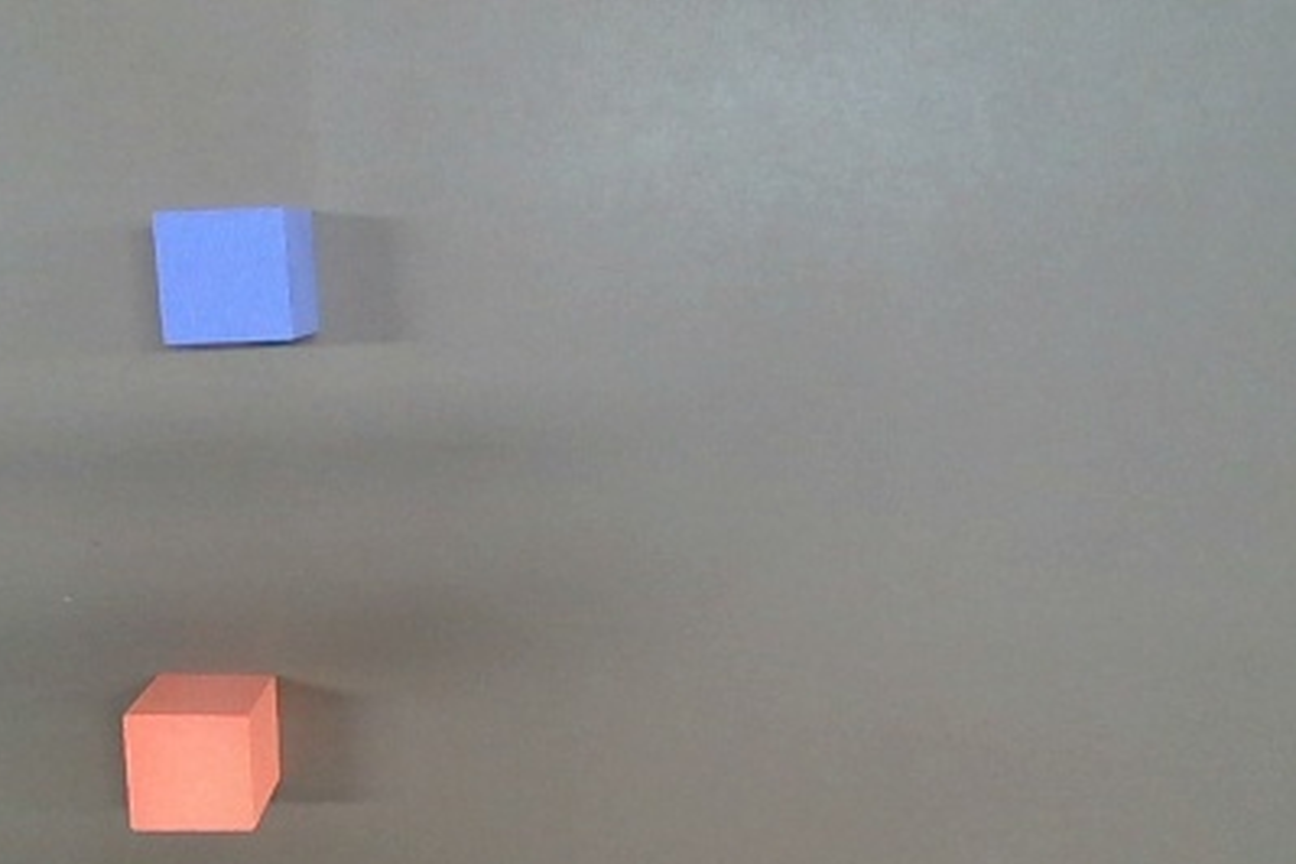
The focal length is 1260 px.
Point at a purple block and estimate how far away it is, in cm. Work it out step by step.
Position in the image: (235, 277)
Edge pixels: (234, 210), (240, 347)
Size in the image = sqrt((240 - 234)^2 + (347 - 210)^2) = 137 px
True size ≈ 6.1 cm
Depth = focal length * true size / size in the image = 1260 * 6.1 / 137 = 56.1 cm
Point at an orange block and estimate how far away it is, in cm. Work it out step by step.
Position in the image: (199, 755)
Edge pixels: (203, 673), (203, 833)
Size in the image = 833 - 673 = 160 px
True size ≈ 8.1 cm
Depth = focal length * true size / size in the image = 1260 * 8.1 / 160 = 63.8 cm
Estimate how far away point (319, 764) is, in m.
0.68
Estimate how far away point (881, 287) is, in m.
0.63
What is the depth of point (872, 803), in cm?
68.0
